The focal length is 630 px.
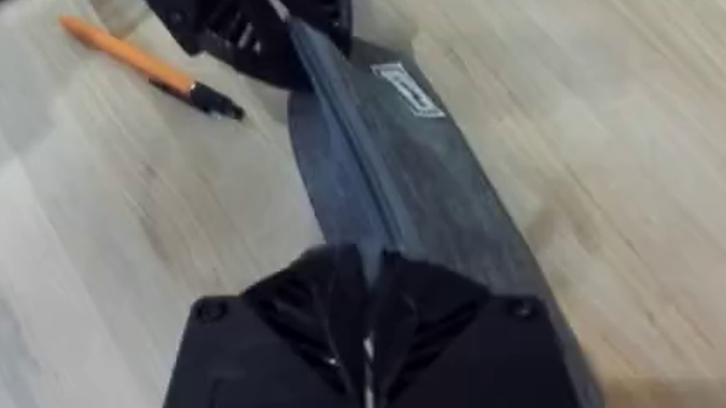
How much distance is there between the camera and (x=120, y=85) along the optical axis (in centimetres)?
38.6

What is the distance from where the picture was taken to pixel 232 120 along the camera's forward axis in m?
0.362

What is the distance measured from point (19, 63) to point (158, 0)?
0.216 metres

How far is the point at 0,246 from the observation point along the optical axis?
1.239 feet

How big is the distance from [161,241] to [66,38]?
156 millimetres

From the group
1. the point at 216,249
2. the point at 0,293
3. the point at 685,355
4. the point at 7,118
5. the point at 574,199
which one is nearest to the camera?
the point at 685,355

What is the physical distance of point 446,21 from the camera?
0.346 metres

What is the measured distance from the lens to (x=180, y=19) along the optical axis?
0.246 m

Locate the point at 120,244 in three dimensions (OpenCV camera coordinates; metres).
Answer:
(-0.138, 0.023, 0.359)

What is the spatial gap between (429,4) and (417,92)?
0.084 metres

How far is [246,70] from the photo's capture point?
269 millimetres

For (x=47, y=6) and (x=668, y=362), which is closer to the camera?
(x=668, y=362)

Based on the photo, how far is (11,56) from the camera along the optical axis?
0.412 metres

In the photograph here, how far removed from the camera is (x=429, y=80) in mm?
340

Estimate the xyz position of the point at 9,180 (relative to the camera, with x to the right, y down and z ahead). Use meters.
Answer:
(-0.217, -0.014, 0.388)

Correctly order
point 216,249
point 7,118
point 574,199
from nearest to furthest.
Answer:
point 574,199, point 216,249, point 7,118

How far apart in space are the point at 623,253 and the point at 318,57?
16.8cm

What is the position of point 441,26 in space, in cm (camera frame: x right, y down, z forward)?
(4.3, -9.7, 34.6)

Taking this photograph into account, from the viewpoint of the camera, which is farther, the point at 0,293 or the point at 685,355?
the point at 0,293

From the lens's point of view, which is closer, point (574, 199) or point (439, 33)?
point (574, 199)

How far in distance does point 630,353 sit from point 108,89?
32.6cm

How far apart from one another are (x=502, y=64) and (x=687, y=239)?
12.5cm

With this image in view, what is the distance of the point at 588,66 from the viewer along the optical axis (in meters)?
0.322
